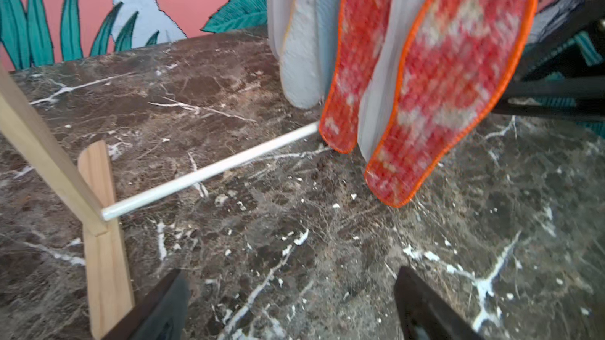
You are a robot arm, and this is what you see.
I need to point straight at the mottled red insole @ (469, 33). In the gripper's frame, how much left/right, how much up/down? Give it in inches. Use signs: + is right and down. 4.9, -2.6
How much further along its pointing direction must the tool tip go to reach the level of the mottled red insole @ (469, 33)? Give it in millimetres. 127
